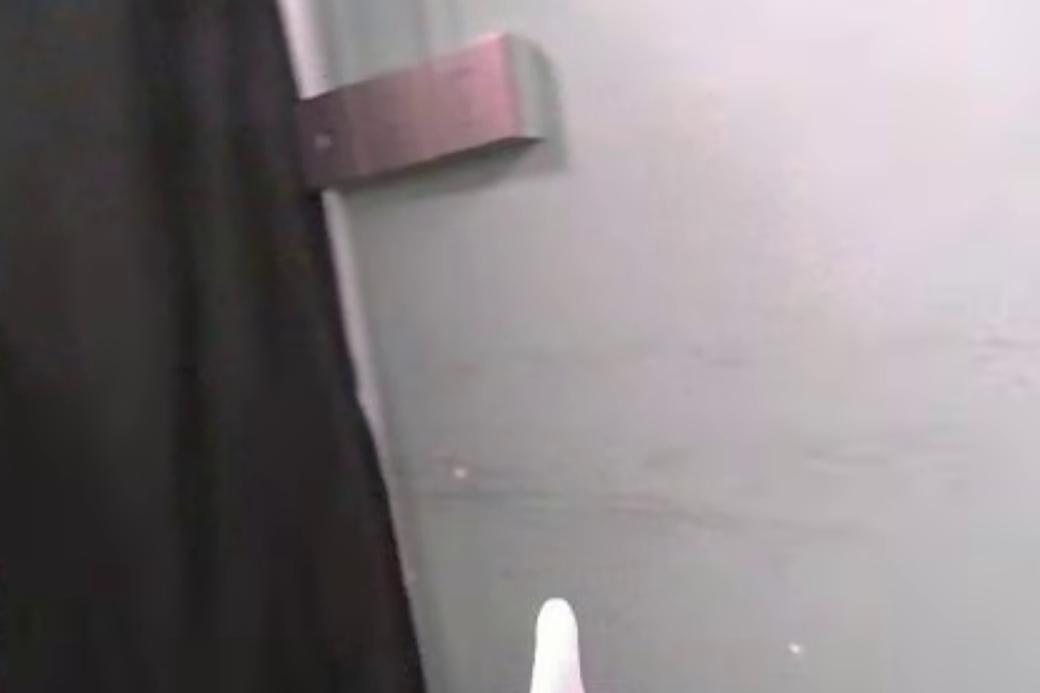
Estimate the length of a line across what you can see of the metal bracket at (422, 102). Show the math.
Real size ≈ 9.1 cm
Edge pixels: (413, 65), (438, 165)
Apparent size = sqrt((438 - 413)^2 + (165 - 65)^2) = 103 px
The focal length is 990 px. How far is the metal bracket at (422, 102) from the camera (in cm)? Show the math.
Distance = focal length * real size / apparent size = 990 * 9.1 / 103 = 87.5 cm
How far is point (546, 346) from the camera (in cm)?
89.7
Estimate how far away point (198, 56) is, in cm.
95.7
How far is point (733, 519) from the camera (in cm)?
81.2
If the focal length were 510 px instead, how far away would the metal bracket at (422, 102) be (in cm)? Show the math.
Distance = focal length * real size / apparent size = 510 * 9.1 / 103 = 45.1 cm
